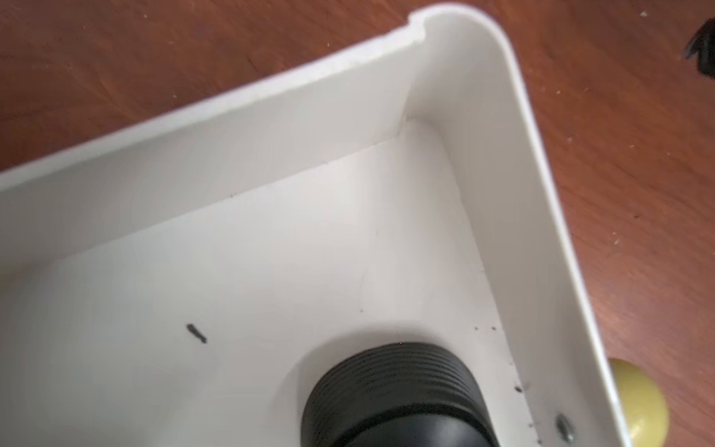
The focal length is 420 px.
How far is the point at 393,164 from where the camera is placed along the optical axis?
14.9 cm

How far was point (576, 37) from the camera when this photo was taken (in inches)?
8.44

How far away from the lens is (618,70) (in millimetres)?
212

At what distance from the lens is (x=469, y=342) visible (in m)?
0.14

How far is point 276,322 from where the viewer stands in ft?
0.47

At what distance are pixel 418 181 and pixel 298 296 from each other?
5.5 centimetres

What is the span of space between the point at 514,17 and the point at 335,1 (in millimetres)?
87

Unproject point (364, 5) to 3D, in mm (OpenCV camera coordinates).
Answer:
(4, -96, 222)

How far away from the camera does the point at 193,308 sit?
0.476ft

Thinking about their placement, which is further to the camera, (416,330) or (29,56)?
(29,56)

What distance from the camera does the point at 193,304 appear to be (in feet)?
0.48

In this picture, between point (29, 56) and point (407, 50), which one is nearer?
point (407, 50)

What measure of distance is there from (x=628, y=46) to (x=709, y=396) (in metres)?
0.17

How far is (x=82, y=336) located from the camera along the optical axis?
14.5cm

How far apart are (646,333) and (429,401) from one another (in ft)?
0.51

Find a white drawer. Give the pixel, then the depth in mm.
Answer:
[182, 123], 91 mm

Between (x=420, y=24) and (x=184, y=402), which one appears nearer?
(x=420, y=24)

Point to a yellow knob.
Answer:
[638, 412]

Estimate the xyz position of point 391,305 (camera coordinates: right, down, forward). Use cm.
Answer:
(1.2, 2.7, 14.4)
